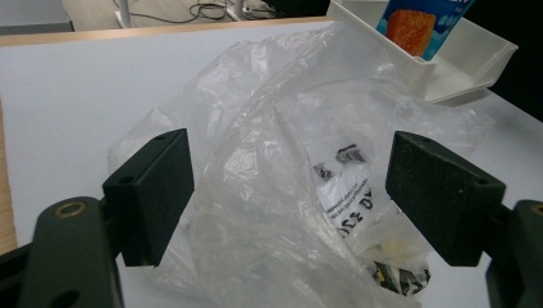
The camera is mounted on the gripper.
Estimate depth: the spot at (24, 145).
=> 24cm.
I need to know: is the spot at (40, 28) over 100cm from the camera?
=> Yes.
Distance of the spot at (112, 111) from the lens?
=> 29cm.
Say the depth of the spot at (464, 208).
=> 7cm.
